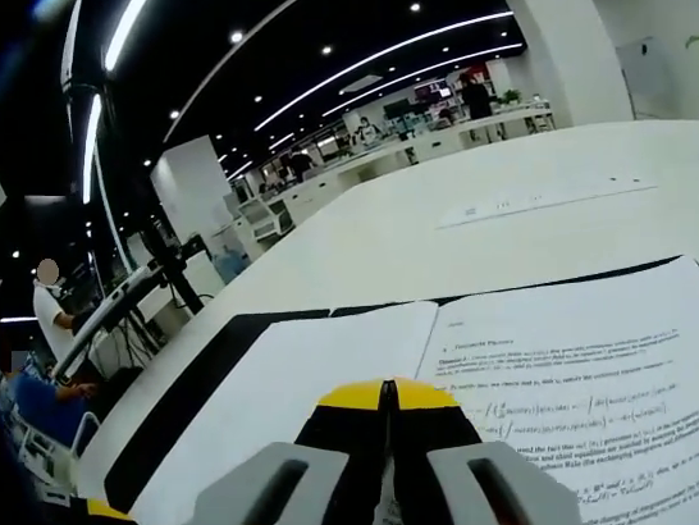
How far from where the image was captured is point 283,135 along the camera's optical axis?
5602 millimetres

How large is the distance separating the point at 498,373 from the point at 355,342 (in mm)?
102

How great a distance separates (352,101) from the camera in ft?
17.780

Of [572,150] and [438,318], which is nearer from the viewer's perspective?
[438,318]

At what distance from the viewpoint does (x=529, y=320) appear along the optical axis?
0.393 feet

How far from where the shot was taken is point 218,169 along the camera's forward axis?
431.6cm

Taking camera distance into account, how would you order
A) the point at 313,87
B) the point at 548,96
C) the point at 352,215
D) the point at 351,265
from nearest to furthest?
the point at 351,265 → the point at 352,215 → the point at 548,96 → the point at 313,87

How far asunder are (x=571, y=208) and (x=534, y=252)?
9.6cm

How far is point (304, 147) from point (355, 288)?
19.685 feet

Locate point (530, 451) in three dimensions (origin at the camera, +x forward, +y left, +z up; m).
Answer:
(0.065, -0.064, -0.071)

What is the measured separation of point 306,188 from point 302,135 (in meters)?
3.719

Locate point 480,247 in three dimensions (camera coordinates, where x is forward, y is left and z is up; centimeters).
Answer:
(22.7, -11.9, 1.4)

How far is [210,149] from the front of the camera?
4206mm

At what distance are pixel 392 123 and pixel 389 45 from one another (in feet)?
5.562

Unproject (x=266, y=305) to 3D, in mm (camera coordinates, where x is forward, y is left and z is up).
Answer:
(339, 109, -55)

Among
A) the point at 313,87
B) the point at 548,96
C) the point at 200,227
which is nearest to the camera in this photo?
the point at 548,96

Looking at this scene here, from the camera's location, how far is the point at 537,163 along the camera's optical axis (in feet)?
1.221

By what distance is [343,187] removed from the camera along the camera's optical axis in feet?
8.201

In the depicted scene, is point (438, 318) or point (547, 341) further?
point (438, 318)

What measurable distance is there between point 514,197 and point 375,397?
31.0 cm

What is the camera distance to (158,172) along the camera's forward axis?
361.4 centimetres

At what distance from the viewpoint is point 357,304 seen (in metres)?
0.240

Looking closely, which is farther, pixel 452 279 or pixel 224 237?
pixel 224 237
